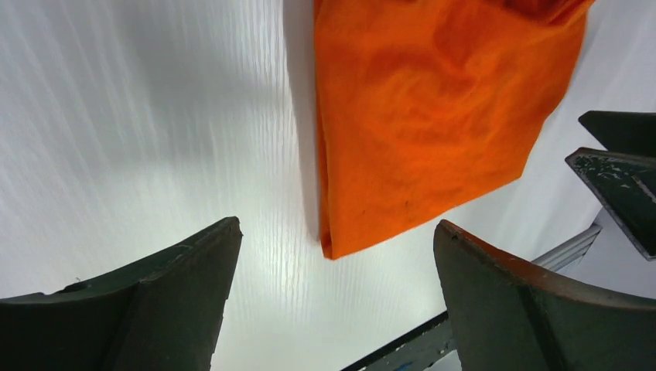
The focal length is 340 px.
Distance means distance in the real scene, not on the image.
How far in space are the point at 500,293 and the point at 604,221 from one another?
0.79 meters

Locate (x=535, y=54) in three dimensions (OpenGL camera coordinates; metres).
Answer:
(0.156, 0.101, -0.255)

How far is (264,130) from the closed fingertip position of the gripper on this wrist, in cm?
6.9

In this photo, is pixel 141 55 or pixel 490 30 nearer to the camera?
pixel 141 55

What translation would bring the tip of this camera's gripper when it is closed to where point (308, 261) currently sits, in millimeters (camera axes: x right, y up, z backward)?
(-19, -39, -105)

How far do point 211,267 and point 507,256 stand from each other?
0.320 feet

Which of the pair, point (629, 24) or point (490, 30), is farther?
point (629, 24)

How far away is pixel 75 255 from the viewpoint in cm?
16.1

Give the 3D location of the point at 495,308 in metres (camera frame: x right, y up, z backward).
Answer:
(0.044, -0.034, -0.091)

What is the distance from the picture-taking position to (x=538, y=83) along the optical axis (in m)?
0.28

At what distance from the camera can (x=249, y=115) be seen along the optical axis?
6.73 inches

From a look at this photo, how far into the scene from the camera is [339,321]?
12.89 inches

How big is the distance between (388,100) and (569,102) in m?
0.25

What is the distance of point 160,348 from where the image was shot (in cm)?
8.4

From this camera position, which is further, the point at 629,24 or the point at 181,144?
the point at 629,24

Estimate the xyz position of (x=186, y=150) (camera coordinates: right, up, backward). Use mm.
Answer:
(-72, 17, -163)

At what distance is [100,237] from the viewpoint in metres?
0.16

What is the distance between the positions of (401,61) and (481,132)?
0.393 feet

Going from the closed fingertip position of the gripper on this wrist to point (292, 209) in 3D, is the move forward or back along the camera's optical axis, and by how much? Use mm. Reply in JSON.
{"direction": "forward", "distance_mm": 70}

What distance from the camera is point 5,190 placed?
0.13m

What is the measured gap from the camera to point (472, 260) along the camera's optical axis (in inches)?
4.18

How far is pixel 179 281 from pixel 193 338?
2.2 centimetres

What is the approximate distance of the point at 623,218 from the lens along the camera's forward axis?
219 mm

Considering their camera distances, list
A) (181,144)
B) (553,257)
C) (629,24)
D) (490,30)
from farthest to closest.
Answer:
1. (553,257)
2. (629,24)
3. (490,30)
4. (181,144)

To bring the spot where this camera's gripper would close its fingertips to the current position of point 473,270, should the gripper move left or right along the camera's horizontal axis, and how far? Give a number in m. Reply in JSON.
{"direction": "right", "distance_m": 0.044}

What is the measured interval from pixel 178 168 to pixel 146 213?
2.9 cm

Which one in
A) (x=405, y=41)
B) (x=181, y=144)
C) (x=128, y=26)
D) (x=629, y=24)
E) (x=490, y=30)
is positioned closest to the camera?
(x=128, y=26)
